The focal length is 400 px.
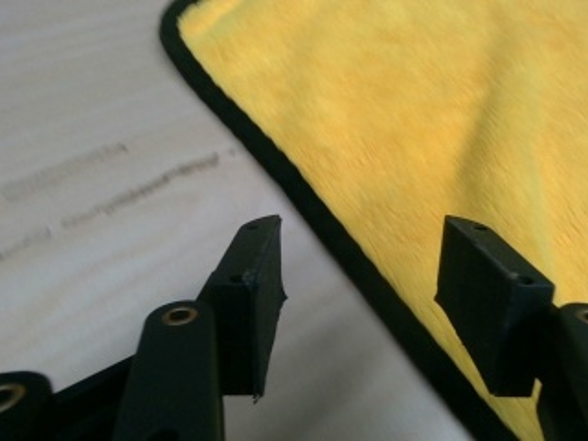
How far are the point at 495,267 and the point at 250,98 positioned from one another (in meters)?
0.140

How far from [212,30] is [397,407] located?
193 millimetres

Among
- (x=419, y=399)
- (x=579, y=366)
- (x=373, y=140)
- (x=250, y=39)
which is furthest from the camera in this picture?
(x=250, y=39)

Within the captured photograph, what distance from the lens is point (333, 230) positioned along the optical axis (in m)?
0.151

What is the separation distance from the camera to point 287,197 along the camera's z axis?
15.8 cm

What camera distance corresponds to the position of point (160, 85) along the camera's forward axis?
0.187 metres

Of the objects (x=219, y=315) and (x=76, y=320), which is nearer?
(x=219, y=315)

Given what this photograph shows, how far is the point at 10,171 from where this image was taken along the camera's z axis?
0.530 feet

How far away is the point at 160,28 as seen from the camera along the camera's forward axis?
0.682 ft

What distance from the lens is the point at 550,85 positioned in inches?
7.76

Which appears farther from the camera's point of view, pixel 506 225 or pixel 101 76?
pixel 101 76

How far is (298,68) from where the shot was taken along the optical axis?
0.641 ft

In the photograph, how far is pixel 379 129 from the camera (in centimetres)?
17.7

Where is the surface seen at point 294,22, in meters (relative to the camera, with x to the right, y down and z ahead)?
(0.001, -0.106, 0.214)

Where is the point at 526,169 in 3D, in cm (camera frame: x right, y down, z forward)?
(10.3, -2.2, 16.8)

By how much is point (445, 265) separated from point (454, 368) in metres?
0.048

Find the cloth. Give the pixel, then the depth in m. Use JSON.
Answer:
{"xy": [506, 118], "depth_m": 0.184}

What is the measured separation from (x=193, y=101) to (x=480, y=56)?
151 millimetres
